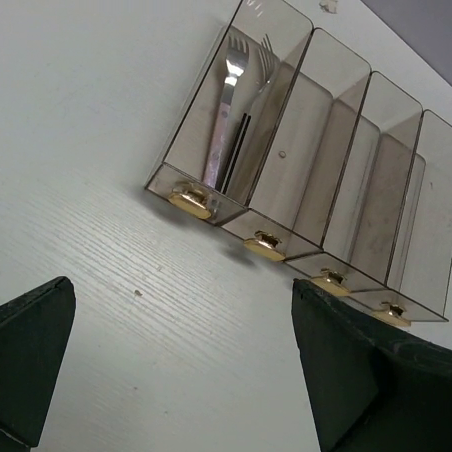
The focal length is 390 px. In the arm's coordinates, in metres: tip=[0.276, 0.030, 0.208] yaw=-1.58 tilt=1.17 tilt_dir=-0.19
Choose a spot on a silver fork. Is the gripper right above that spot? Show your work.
Silver fork: pixel (237, 57)
Where the gripper would land: (96, 316)
Error right in the picture ≈ 0.120 m
Error up in the picture ≈ 0.263 m
Picture right, in the arm's axes = (cos(yaw), sin(yaw)) = (cos(-1.58), sin(-1.58)) = (-0.009, -1.000)
Picture up, in the arm's axes = (-sin(yaw), cos(yaw)) = (1.000, -0.009)
Move = error right × picture right + error up × picture up = 0.120 × (-0.009, -1.000) + 0.263 × (1.000, -0.009) = (0.262, -0.122) m
New position = tip + move = (0.276, 0.030) + (0.262, -0.122) = (0.538, -0.092) m
Length of the move = √(0.262² + (-0.122)²) = 0.289 m
Lined up (within 0.02 m)? 0.289 ≥ 0.02, so no
